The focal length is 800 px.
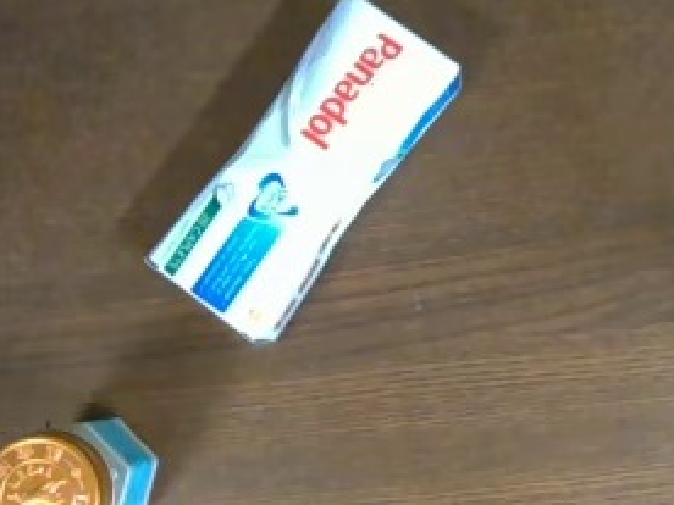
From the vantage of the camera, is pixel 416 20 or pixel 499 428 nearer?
pixel 499 428

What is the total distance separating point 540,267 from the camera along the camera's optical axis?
0.298 m

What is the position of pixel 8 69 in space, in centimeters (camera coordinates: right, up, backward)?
(-12.5, 7.0, -34.0)

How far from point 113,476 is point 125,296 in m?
0.077

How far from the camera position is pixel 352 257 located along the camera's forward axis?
0.309 metres

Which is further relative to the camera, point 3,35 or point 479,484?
point 3,35

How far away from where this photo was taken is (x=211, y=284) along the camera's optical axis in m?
0.283

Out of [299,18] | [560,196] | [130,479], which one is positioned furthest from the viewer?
[299,18]

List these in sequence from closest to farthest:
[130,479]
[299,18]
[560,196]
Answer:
[130,479] < [560,196] < [299,18]

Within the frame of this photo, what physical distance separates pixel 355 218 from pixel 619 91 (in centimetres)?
11.5

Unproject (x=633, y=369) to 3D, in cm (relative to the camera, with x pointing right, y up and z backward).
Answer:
(11.3, -4.4, -28.7)

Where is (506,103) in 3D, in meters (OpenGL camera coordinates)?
(0.067, 0.058, -0.310)

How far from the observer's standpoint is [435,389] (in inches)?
11.67

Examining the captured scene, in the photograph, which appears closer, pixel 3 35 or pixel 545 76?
pixel 545 76

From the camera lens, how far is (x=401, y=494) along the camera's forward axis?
0.292 meters

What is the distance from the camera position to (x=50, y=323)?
321 mm

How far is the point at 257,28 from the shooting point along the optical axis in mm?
328

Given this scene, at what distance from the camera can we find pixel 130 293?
319mm

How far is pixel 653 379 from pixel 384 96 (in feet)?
0.475

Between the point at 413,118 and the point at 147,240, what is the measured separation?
114 millimetres

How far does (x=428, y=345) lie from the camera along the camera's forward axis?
0.299 meters

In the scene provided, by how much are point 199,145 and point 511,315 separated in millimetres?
138

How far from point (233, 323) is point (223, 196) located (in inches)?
1.74
